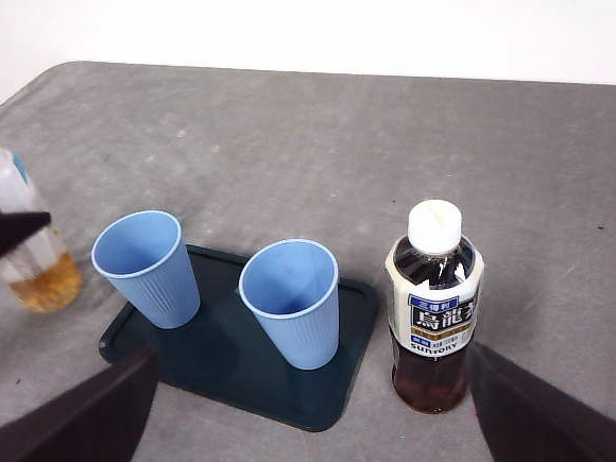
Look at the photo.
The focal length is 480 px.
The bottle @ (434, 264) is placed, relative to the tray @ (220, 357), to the right in this shot.
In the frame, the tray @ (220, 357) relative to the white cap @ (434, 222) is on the left.
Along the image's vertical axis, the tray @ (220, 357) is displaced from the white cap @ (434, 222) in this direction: down.
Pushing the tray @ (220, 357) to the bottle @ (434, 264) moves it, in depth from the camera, closer
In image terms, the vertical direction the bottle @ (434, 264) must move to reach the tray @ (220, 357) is down.
